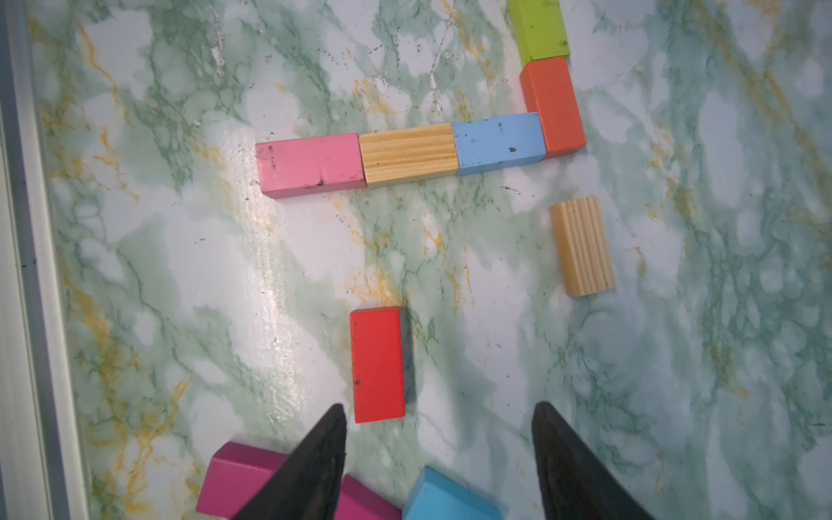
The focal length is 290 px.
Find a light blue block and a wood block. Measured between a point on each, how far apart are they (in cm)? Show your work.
Light blue block: at (498, 143), depth ~ 19.5 cm
Wood block: at (544, 76), depth ~ 20.2 cm
Gap in the image plane ~ 5.7 cm
Depth gap = 20.2 - 19.5 = 0.7 cm
Total distance = sqrt(gap in the image plane**2 + depth gap**2) = sqrt(5.7**2 + 0.7**2) = 5.7 cm
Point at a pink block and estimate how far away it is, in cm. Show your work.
Position in the image: (316, 165)
Edges: (259, 172), (361, 159)
Apparent size = sqrt((361 - 259)**2 + (172 - 159)**2) = 103 px
Physical size ~ 6.0 cm
Depth = focal length * physical size / apparent size = 290 * 6.0 / 103 = 16.9 cm
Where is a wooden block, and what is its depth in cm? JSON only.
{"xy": [576, 215], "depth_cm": 20.0}
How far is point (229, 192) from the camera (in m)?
0.18
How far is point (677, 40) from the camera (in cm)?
23.8
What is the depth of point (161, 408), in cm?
16.9
